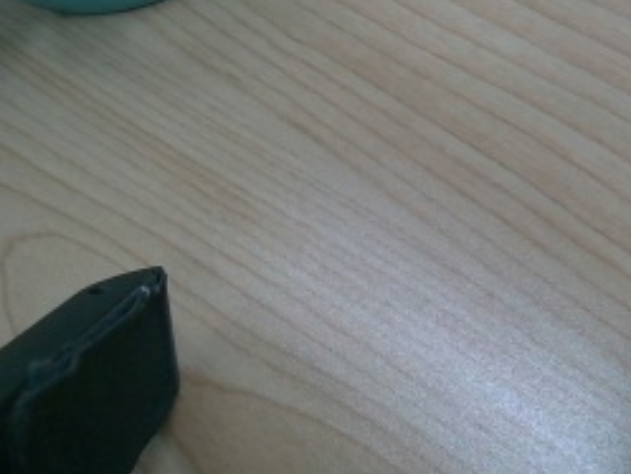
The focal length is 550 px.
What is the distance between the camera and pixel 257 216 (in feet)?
0.377

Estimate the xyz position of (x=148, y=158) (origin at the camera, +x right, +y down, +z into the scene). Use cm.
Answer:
(-3.5, -1.7, 12.6)

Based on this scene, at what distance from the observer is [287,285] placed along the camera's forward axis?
10.7cm

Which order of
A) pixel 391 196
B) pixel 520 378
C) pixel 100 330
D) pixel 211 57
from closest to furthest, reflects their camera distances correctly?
1. pixel 100 330
2. pixel 520 378
3. pixel 391 196
4. pixel 211 57

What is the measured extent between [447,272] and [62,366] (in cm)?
6.6

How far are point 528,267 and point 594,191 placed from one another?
0.077 ft

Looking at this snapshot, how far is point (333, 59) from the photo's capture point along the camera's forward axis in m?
0.133

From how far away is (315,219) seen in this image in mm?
113

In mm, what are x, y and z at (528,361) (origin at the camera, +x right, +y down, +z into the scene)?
(38, 22, 93)

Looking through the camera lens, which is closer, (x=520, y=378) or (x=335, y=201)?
(x=520, y=378)

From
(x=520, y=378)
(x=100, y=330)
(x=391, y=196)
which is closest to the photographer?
(x=100, y=330)

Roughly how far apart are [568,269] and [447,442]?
0.133 ft

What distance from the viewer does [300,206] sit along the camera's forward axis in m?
0.115

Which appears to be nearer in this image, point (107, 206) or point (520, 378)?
point (520, 378)

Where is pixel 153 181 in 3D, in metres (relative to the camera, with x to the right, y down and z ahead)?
(-0.034, -0.012, 0.123)

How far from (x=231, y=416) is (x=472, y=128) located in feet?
0.253

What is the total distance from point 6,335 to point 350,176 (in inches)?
2.83

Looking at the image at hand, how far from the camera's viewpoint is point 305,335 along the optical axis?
101 millimetres

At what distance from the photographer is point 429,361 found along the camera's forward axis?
0.096 m

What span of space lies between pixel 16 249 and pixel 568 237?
0.361 ft

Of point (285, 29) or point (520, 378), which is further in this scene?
point (285, 29)

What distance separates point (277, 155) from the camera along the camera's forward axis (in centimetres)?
12.2

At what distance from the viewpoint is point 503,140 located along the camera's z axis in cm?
11.6
